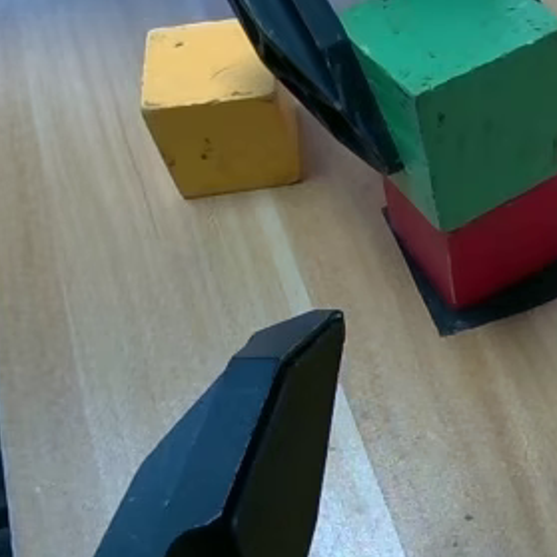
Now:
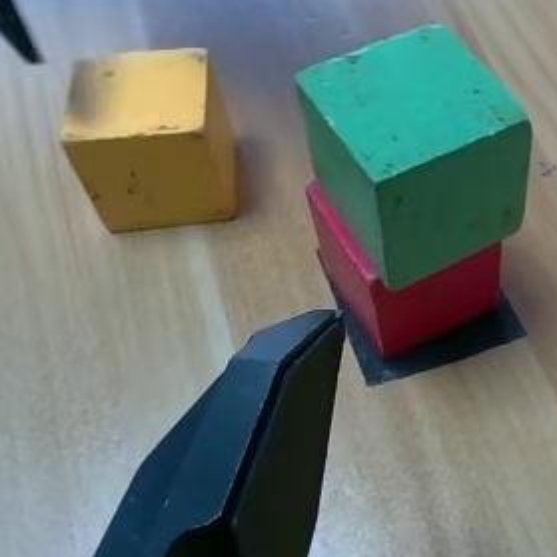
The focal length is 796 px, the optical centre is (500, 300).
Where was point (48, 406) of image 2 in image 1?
[141, 362]
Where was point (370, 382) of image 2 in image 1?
[443, 332]
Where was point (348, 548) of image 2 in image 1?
[433, 487]
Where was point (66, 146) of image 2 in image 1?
[145, 114]
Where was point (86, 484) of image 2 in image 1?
hidden
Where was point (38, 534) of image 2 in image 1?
hidden
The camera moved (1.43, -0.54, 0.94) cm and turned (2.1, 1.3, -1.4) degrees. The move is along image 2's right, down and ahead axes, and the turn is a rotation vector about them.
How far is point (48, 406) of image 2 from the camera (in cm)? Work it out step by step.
Match in image 1: (141, 362)
Lens distortion: small
Without the rotation = (141, 362) rotated by (-2.1, -1.3, 1.4) degrees = (116, 383)
Disparity in x = 116 - 48 = 68 px
Pixels from centre = 116 - 500 = -384 px
Depth = (focal length * move right - pixels from centre * move ahead) / disparity = (796 * 1.43 - (-384) * 0.94) / 68 = (1138.28 - (-360.96)) / 68 = 1499.24 / 68 = 22.0 cm
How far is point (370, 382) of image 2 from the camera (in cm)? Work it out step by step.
Match in image 1: (443, 332)
Lens distortion: small
Without the rotation = (443, 332) rotated by (-2.1, -1.3, 1.4) degrees = (424, 360)
Disparity in x = 424 - 370 = 54 px
Pixels from centre = 424 - 500 = -76 px
Depth = (focal length * move right - pixels from centre * move ahead) / disparity = (796 * 1.43 - (-76) * 0.94) / 54 = (1138.28 - (-71.44)) / 54 = 1209.72 / 54 = 22.4 cm
